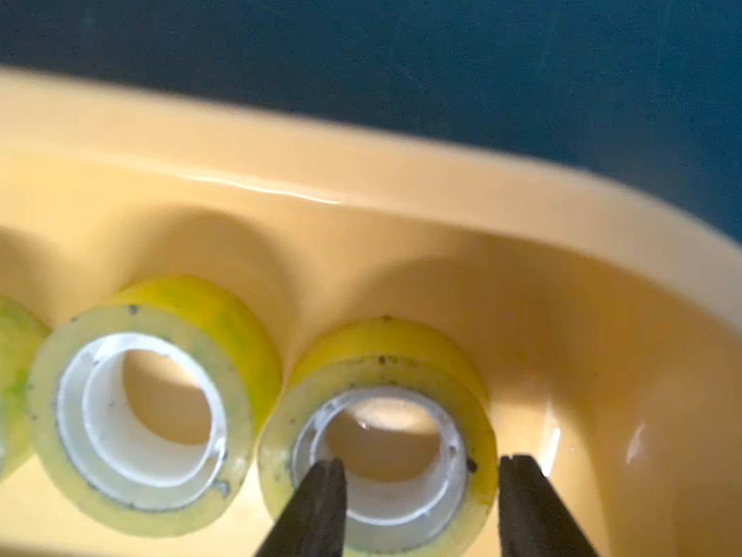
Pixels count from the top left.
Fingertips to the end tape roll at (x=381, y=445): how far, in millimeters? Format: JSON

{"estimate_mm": 15}

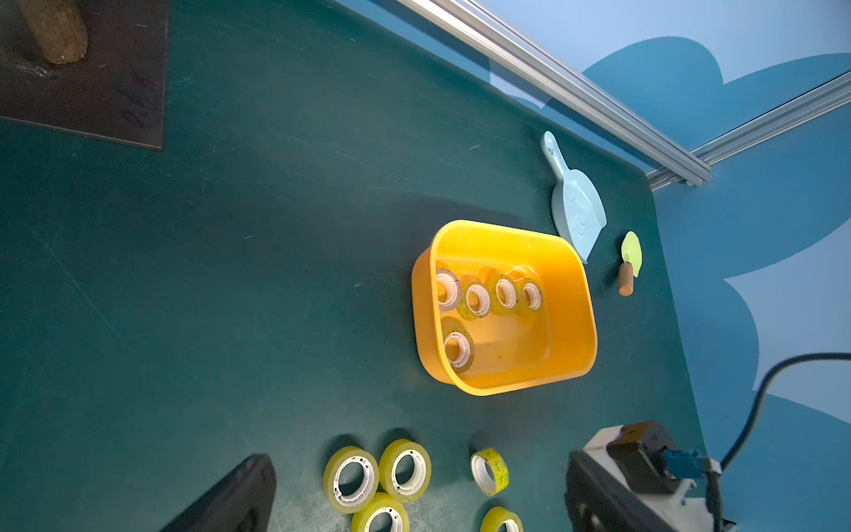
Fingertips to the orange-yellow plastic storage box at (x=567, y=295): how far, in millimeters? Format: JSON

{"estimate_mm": 366}

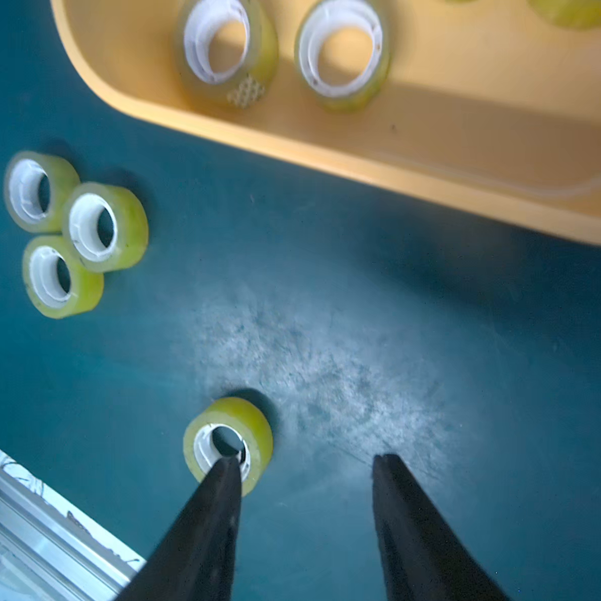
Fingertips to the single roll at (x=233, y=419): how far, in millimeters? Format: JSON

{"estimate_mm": 100}

